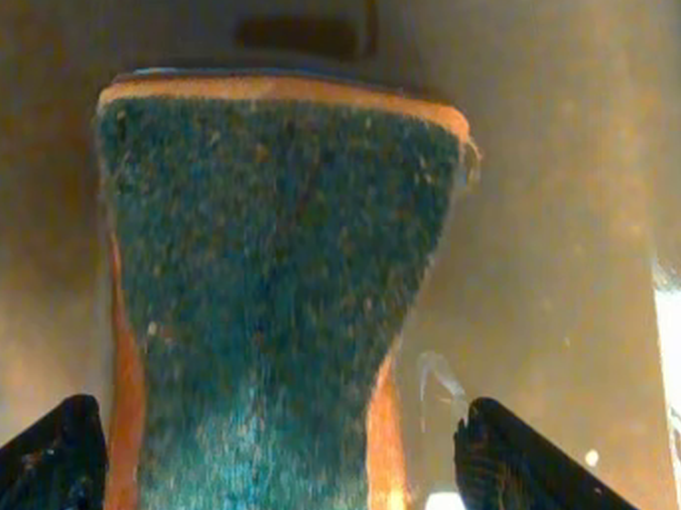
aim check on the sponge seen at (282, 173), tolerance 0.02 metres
no
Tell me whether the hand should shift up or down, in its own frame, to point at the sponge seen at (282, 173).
up
